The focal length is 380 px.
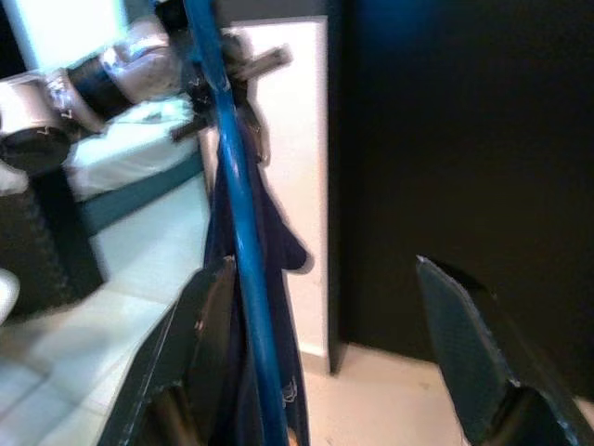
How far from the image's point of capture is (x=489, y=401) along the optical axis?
0.070 meters

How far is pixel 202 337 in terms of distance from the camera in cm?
7.5

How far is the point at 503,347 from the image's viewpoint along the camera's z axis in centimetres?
6.9

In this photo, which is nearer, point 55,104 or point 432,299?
point 432,299

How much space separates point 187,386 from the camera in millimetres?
67

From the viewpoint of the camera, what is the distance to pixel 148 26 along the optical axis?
1.005 ft

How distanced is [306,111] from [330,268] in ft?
1.213

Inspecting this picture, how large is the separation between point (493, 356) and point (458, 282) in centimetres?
2.3

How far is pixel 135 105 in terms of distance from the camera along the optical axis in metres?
0.339

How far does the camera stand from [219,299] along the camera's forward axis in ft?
0.287

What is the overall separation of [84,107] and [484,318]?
35.7 cm

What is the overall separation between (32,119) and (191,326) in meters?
0.321

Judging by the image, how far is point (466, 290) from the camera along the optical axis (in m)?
0.085

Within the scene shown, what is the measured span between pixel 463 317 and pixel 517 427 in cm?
2.2

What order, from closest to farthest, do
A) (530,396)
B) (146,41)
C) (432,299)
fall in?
1. (530,396)
2. (432,299)
3. (146,41)

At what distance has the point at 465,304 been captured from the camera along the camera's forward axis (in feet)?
0.268

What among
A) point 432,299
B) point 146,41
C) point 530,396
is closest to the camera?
point 530,396

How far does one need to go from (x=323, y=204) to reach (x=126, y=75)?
0.604 meters

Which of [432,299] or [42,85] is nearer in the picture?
[432,299]

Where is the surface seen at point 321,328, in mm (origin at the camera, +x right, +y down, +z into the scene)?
(64, 283, 944)

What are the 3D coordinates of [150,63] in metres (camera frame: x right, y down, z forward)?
(-0.123, -0.130, 0.311)

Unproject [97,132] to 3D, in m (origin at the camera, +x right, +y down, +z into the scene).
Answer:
(-0.186, -0.080, 0.345)
